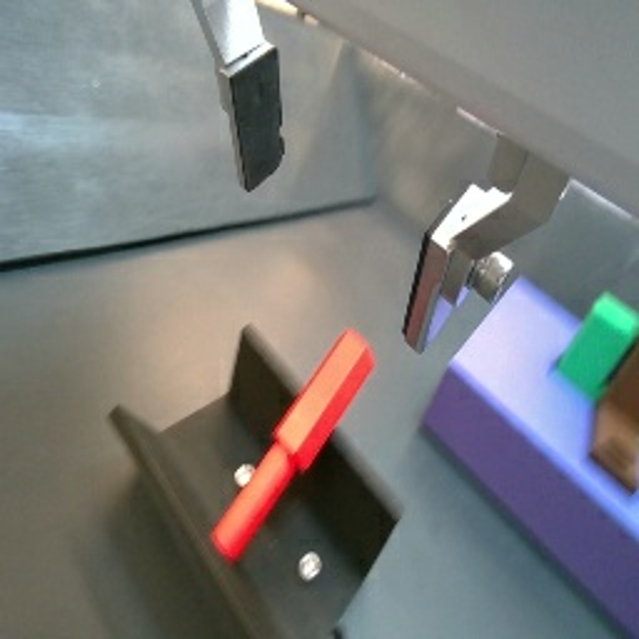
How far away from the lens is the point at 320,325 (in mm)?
356

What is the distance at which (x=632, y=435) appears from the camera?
0.28m

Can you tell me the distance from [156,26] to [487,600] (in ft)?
1.46

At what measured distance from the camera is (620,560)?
0.791 ft

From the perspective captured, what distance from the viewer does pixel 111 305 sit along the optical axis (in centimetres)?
27.9

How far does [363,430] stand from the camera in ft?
0.95

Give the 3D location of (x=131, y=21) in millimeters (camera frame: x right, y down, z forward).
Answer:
(-164, -203, 350)

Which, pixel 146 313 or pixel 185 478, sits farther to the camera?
pixel 146 313

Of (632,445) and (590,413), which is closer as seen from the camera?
(632,445)

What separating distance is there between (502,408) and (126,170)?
0.33m

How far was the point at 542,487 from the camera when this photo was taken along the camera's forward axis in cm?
26.1

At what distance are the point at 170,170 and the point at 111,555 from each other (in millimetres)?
262

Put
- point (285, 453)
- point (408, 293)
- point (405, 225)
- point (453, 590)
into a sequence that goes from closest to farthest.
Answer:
1. point (285, 453)
2. point (453, 590)
3. point (408, 293)
4. point (405, 225)

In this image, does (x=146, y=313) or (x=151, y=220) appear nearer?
(x=146, y=313)

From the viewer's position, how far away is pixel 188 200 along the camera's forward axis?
37.0 centimetres

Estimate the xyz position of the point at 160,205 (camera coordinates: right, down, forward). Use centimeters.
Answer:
(-13.6, -7.6, 34.8)

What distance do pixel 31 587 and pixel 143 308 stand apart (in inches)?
6.17

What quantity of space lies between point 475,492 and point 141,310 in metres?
0.27

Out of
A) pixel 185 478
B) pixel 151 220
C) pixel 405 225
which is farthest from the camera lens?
pixel 405 225

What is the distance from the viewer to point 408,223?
60.8cm

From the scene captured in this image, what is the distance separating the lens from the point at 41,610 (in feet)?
0.52

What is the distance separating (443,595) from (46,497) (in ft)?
0.70

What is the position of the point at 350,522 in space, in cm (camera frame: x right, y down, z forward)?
(2.0, 8.1, 20.5)
